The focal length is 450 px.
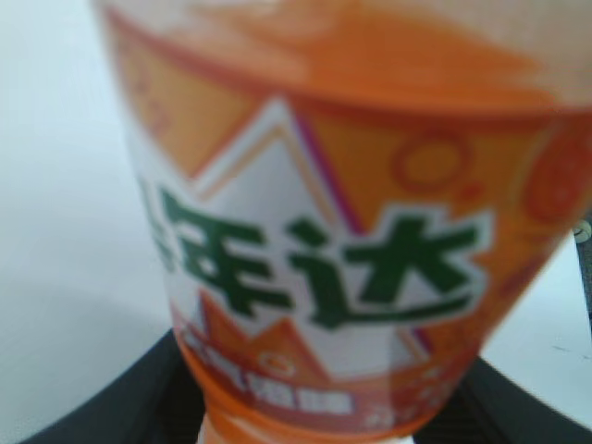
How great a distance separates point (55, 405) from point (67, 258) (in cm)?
6.4

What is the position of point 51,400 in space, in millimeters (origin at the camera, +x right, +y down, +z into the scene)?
(-88, 69, 165)

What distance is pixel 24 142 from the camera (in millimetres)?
246

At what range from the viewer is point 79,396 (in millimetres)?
166

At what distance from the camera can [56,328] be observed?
18.2 centimetres

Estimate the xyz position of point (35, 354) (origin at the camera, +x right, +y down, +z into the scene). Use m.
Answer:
(-0.099, 0.056, 0.175)

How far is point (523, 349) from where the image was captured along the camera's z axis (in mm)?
186

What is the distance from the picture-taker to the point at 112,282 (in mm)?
197

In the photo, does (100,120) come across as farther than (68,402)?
Yes

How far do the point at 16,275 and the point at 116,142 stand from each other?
3.35 inches

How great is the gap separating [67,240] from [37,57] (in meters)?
0.14

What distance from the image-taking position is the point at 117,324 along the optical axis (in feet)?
0.60

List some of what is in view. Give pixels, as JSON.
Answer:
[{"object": "label", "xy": [325, 231]}]

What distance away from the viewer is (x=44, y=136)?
0.816 feet

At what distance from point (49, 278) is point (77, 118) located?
102 millimetres

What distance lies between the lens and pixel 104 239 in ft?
0.69

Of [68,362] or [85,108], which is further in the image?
[85,108]
